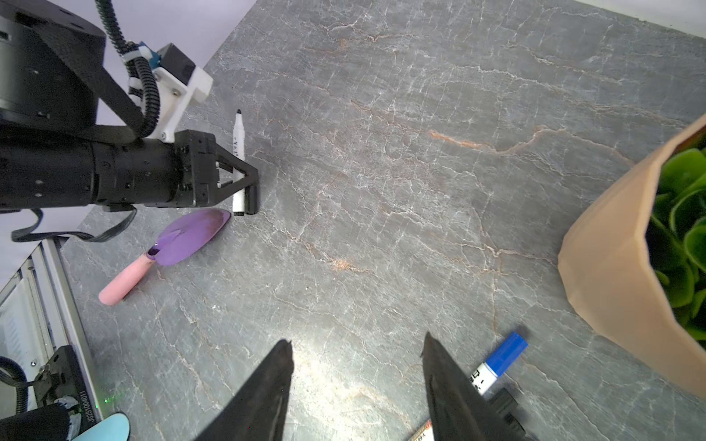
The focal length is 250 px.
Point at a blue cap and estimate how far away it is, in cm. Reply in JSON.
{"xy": [506, 354], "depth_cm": 19.7}
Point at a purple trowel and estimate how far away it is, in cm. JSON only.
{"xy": [195, 228], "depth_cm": 32.3}
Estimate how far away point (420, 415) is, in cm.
21.4
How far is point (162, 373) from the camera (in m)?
0.306
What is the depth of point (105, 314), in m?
0.362
